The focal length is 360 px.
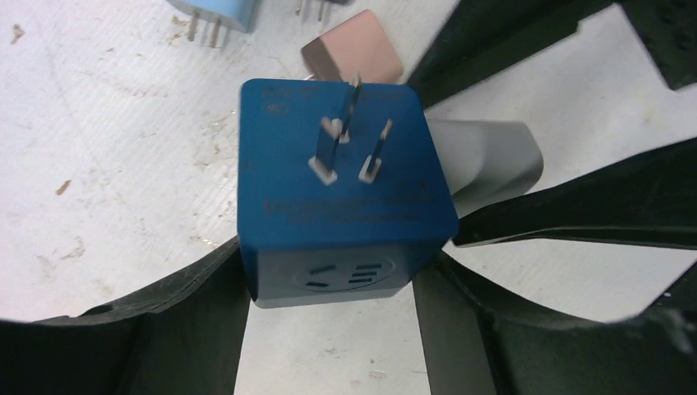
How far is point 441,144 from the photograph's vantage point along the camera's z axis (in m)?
0.120

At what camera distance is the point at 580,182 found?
0.272 ft

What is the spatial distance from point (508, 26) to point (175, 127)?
190 millimetres

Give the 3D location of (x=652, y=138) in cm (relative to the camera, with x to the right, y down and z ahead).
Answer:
(19.8, -4.1, 22.7)

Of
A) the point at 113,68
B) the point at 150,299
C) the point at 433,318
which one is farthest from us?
the point at 113,68

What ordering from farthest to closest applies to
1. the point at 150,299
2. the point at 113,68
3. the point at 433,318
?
the point at 113,68 > the point at 433,318 > the point at 150,299

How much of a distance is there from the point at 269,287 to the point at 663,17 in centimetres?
14.3

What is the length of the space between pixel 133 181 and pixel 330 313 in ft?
0.499

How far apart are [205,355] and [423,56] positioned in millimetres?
117

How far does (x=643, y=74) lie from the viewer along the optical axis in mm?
221

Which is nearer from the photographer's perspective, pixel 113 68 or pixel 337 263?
pixel 337 263

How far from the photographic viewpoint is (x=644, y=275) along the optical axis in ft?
0.792

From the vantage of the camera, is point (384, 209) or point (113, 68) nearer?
point (384, 209)

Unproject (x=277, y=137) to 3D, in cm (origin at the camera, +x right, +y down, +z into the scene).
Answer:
(-2.0, -1.8, 10.3)

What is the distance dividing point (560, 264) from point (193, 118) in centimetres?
25.8

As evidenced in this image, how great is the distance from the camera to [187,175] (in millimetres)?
223

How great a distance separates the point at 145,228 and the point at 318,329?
13.1 centimetres

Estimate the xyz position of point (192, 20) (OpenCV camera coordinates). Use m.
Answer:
(-0.090, -0.106, 0.207)

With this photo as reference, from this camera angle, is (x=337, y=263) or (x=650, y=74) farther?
(x=650, y=74)

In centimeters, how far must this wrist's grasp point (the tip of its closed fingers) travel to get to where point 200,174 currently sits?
11.9

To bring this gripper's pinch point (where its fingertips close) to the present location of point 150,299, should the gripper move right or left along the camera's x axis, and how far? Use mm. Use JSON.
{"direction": "left", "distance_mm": 41}

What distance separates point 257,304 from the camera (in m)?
0.126

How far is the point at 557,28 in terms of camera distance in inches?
4.74

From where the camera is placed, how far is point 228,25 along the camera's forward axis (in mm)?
203

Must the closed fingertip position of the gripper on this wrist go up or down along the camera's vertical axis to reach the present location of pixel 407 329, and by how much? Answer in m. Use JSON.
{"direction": "down", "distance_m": 0.070}

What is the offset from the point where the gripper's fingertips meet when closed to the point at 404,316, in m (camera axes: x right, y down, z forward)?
(0.045, 0.061, 0.092)

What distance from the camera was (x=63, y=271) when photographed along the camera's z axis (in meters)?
0.230
